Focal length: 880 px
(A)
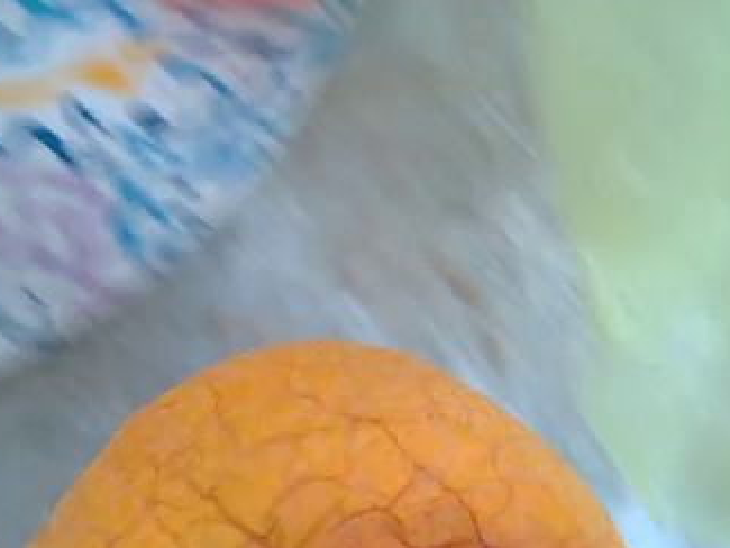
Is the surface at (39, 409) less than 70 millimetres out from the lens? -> no
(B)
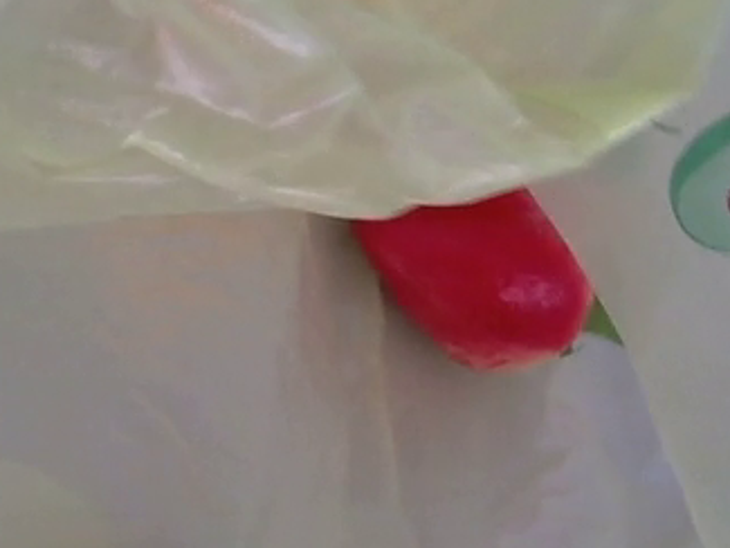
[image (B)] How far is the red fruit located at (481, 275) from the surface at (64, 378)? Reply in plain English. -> Taking depth into account, the red fruit located at (481, 275) and the surface at (64, 378) are 109 millimetres apart.
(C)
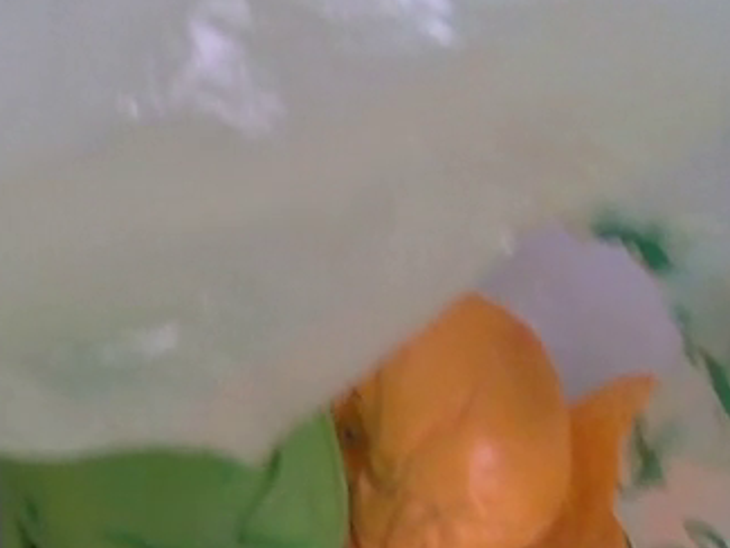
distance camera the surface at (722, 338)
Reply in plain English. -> The range from the camera to the surface at (722, 338) is 115 millimetres.
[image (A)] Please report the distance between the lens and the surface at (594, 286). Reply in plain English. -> The photo places the surface at (594, 286) at a depth of 185 millimetres.
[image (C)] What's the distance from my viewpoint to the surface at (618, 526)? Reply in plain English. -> The estimated depth of the surface at (618, 526) from the camera is 195 millimetres.
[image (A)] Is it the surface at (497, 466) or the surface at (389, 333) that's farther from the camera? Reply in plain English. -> Out of the surface at (497, 466) and the surface at (389, 333), the one further from the camera is the surface at (389, 333).
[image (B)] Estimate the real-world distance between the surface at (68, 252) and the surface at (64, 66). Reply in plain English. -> The 3D distance between the surface at (68, 252) and the surface at (64, 66) comes to 45 millimetres.
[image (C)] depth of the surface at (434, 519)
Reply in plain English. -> The distance from the camera to the surface at (434, 519) is 175 millimetres.
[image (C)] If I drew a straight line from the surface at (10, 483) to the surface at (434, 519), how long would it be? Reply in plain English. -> The surface at (10, 483) and the surface at (434, 519) sit about 81 millimetres from each other.
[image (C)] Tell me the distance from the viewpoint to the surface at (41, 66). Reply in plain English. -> The surface at (41, 66) appears at a camera distance of 212 millimetres.
